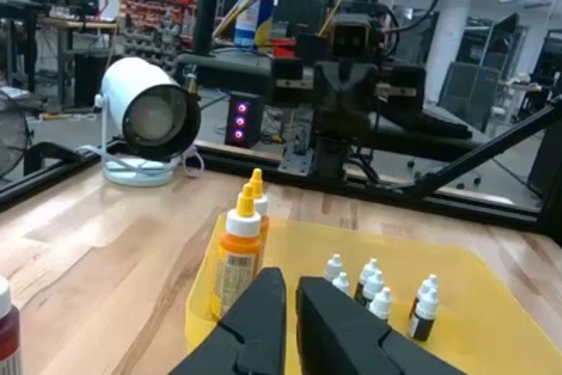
The Euclidean distance from the gripper fingertips to the bigger yellow bottle at [239, 240] is 0.253m.
